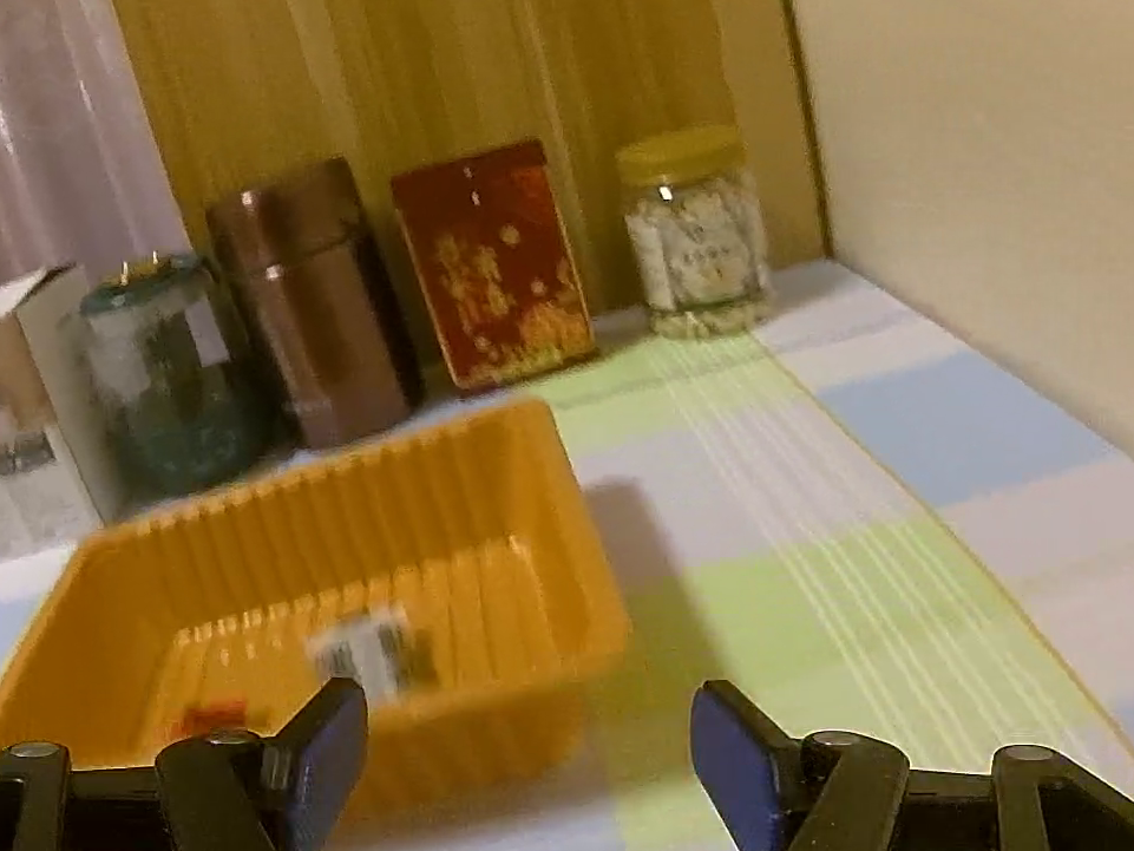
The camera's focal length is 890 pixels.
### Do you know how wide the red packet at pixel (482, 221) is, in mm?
103 millimetres

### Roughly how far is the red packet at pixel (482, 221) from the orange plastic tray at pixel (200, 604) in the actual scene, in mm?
304 millimetres

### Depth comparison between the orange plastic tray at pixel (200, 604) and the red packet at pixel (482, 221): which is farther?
The red packet

